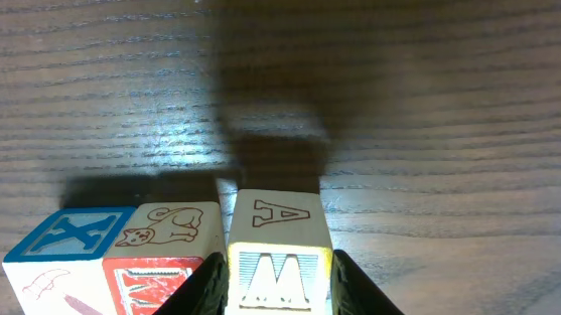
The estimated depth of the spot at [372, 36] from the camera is 9.9 cm.
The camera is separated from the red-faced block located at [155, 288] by 9.6 cm.
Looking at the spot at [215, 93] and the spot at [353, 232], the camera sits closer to the spot at [215, 93].
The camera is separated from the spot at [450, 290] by 13.8 cm.
